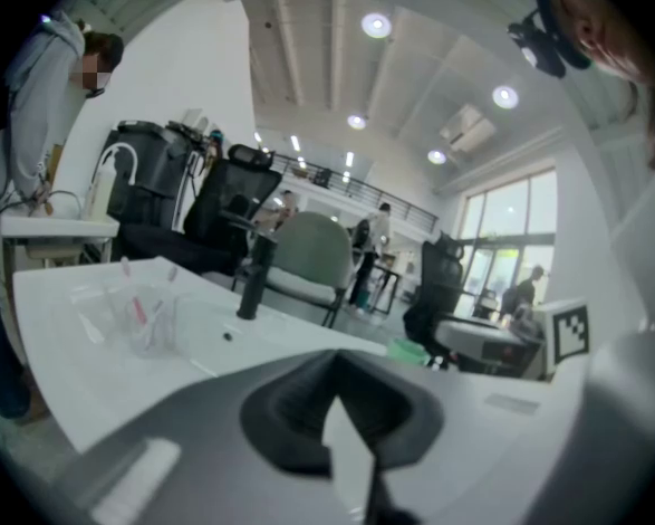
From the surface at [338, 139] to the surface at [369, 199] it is 247cm.
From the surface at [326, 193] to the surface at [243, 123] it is 337cm.
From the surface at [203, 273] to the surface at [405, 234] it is 629cm.
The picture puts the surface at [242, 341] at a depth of 28cm.
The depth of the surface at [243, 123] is 239cm.
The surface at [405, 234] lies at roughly 579cm from the camera.
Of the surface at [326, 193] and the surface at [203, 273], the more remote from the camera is the surface at [326, 193].
